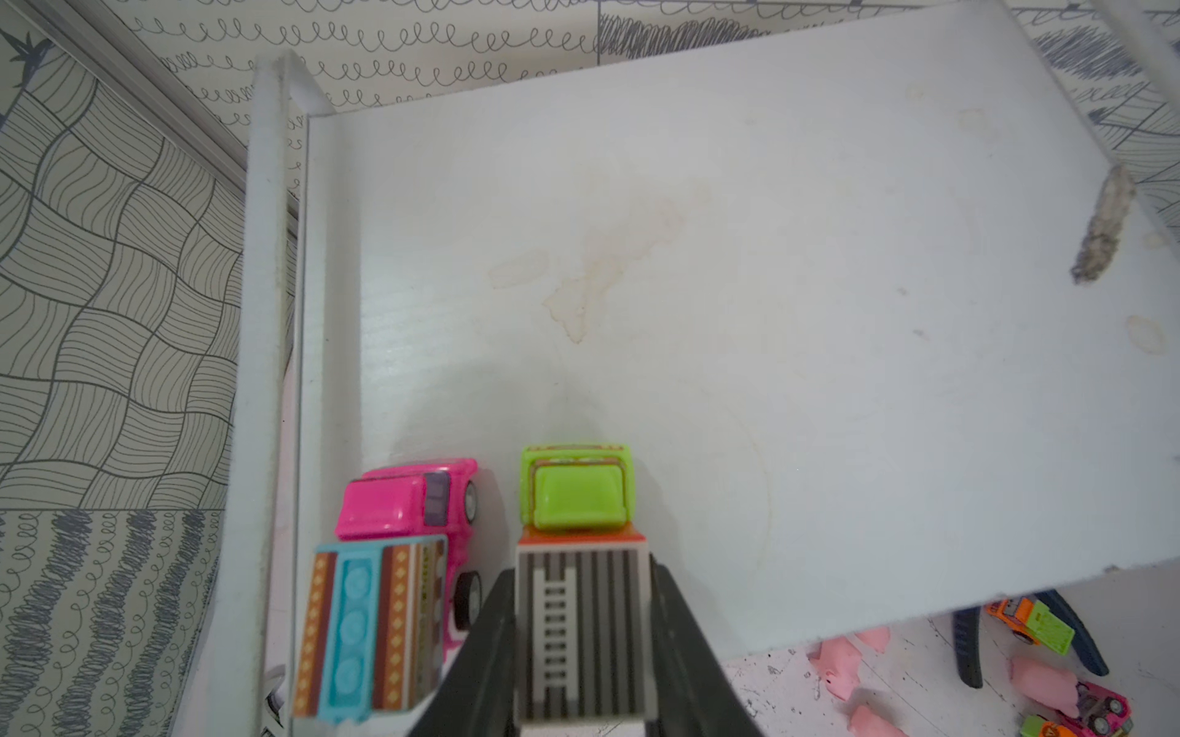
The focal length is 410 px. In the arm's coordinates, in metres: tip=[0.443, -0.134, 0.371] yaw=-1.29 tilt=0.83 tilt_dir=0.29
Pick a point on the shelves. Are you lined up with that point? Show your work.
Shelves: at (767, 288)
Spot straight below the gripper: (582, 592)
Gap right in the picture ≈ 0.061 m
Gap up in the picture ≈ 0.082 m
Picture right, in the arm's axes = (cos(yaw), sin(yaw)) = (cos(-1.29), sin(-1.29)) = (0.277, -0.961)
Picture up, in the arm's axes = (-sin(yaw), cos(yaw)) = (0.961, 0.277)
Move = gap right × picture right + gap up × picture up = 0.061 × (0.277, -0.961) + 0.082 × (0.961, 0.277) = (0.096, -0.036) m
Goal = tip + move = (0.443, -0.134) + (0.096, -0.036) = (0.539, -0.170) m
Length of the move = √(0.096² + (-0.036)²) = 0.103 m
Lined up (within 0.02 m)? 0.103 ≥ 0.02, so no
